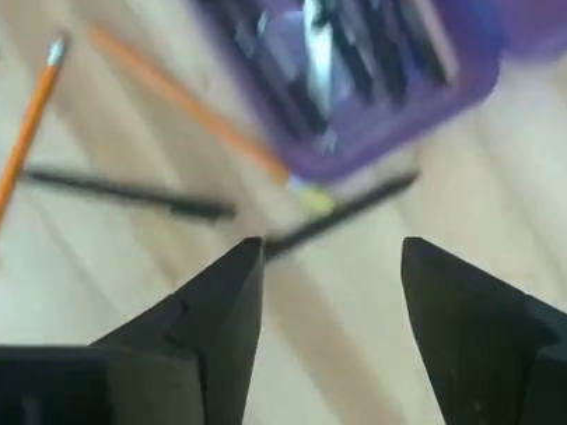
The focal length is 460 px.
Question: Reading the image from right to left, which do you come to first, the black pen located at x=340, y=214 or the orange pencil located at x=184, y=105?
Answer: The black pen.

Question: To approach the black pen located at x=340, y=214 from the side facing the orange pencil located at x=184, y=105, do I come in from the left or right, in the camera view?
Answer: Left.

